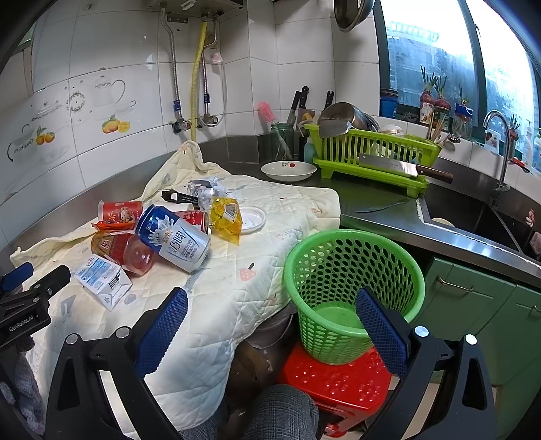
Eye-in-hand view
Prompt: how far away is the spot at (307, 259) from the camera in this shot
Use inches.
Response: 17.3 inches

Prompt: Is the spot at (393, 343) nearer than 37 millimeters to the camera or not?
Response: Nope

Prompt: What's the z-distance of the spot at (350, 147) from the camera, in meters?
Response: 0.560 meters

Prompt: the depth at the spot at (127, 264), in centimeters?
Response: 26.0 centimeters

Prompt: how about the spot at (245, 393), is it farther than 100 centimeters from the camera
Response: Nope

